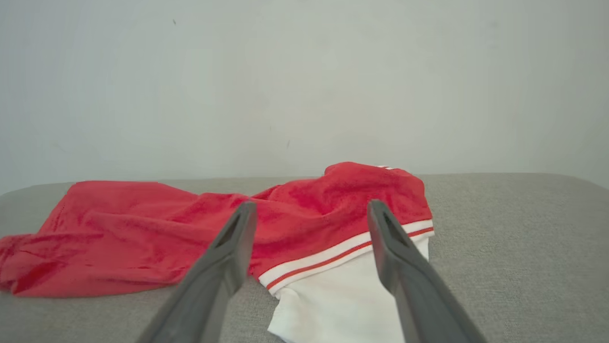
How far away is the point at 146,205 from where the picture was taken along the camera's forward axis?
0.315 meters

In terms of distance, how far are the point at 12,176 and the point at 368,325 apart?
1028 millimetres

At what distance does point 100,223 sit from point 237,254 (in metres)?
0.277

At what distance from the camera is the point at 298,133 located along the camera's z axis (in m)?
0.605

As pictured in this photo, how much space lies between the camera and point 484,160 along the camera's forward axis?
55.9cm

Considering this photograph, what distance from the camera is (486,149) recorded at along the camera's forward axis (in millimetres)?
550

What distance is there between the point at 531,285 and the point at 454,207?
0.407 feet

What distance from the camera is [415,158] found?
0.582 metres

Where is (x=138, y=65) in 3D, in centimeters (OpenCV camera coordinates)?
(-33.5, -21.3, 60.6)

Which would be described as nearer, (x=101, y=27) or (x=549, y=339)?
(x=549, y=339)

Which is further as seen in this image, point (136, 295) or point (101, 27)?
point (101, 27)

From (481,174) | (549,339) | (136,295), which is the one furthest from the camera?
(481,174)

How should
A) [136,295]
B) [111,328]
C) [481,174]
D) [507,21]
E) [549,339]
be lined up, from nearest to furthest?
[549,339]
[111,328]
[136,295]
[481,174]
[507,21]

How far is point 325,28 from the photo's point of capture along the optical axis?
52.5cm

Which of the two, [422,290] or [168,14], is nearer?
[422,290]

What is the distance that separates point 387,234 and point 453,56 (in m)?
0.529

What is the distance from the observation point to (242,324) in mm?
203

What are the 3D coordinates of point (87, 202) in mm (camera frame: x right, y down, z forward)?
(-239, 34, 315)

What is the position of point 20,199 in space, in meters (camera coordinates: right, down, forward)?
(-0.481, 0.048, 0.480)

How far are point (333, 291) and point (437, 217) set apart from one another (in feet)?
0.529

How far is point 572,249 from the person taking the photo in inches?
9.30

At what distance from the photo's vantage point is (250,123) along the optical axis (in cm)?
61.4

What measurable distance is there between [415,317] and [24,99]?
36.84 inches
